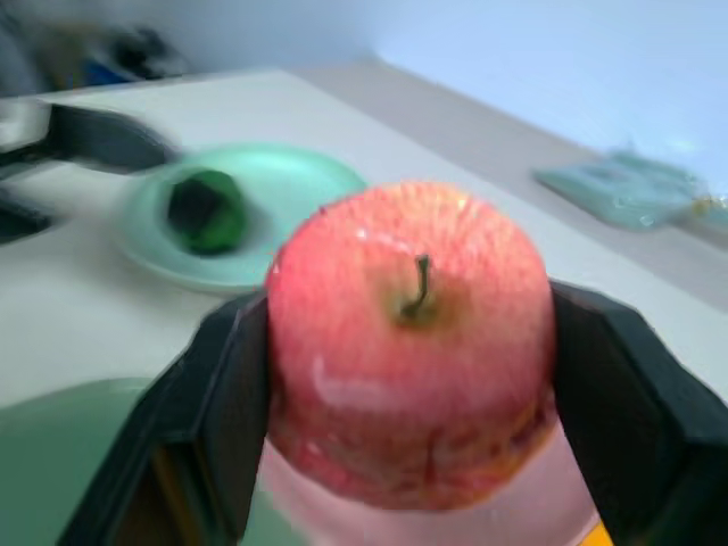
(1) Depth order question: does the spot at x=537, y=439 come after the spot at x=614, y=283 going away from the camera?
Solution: no
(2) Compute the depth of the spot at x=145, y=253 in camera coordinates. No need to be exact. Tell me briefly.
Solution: 0.31 m or so.
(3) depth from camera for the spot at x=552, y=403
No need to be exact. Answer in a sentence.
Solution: I'd say 0.08 m.
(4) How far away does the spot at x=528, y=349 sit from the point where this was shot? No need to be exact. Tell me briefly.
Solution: Approximately 0.08 m.
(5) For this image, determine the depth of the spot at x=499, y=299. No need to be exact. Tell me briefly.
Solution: Estimated at 0.08 m.
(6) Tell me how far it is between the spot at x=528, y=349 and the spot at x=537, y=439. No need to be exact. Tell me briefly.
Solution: Straight line: 0.02 m.
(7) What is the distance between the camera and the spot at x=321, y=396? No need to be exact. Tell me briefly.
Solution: Close to 0.08 m.
